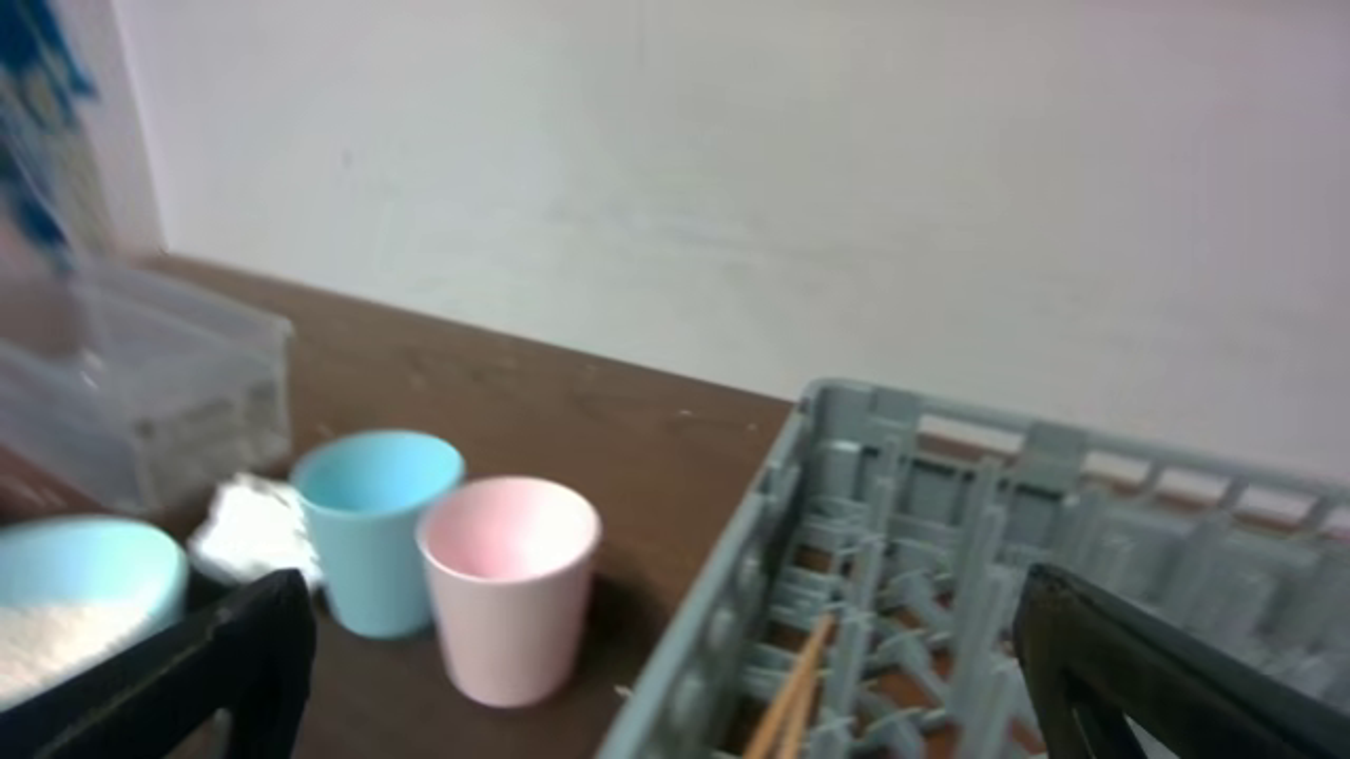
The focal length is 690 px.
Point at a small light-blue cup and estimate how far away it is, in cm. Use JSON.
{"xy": [376, 475], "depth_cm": 36.1}
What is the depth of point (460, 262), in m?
0.756
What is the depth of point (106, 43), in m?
0.841
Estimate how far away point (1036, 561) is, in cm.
41.8
